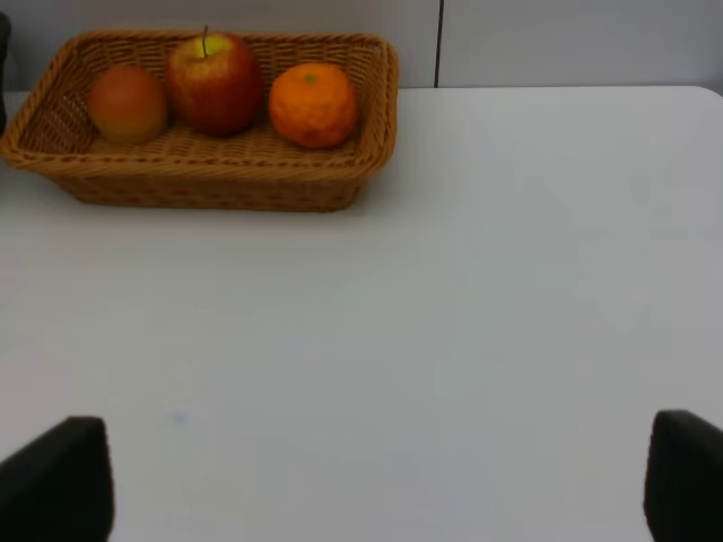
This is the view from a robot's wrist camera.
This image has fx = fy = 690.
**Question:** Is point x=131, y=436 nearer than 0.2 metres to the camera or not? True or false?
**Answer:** False

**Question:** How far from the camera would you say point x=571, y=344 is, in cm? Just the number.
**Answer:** 47.7

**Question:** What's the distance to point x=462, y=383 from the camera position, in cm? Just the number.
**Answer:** 45.5

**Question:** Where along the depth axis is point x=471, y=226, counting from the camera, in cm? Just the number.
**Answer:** 55.5

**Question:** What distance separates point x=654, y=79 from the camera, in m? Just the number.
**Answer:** 0.689

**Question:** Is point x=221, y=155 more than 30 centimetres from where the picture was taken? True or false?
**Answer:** True

